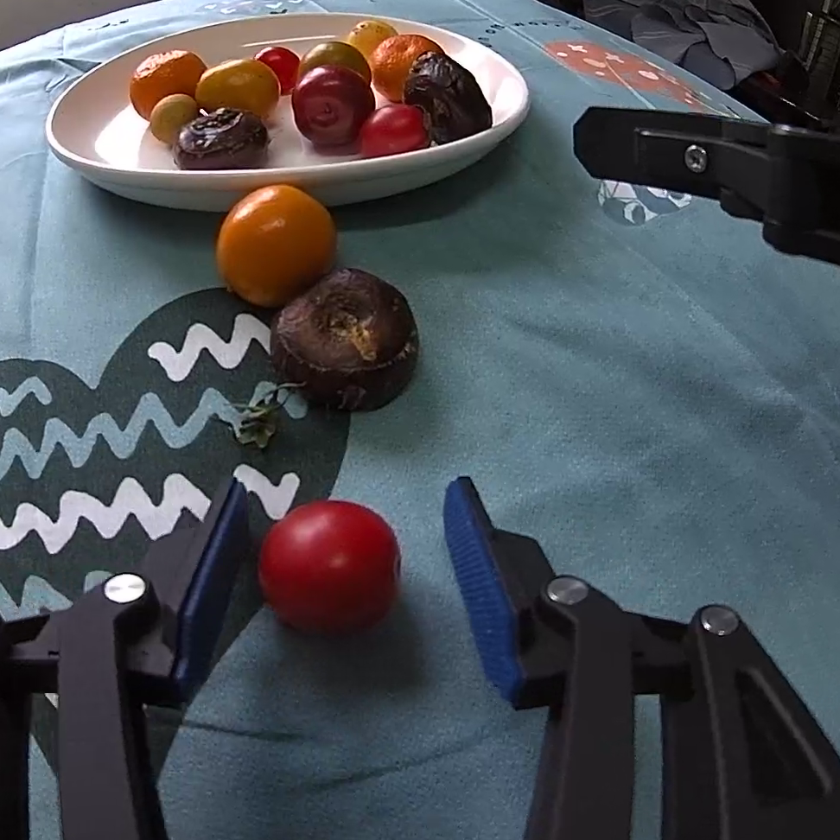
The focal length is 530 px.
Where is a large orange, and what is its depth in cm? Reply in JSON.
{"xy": [274, 251], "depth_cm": 15.9}
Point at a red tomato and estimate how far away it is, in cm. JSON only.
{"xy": [327, 563], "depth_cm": 9.9}
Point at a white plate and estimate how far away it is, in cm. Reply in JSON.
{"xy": [96, 134], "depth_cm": 25.0}
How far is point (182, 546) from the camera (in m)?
0.091
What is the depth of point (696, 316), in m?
0.171
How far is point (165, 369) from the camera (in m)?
0.162
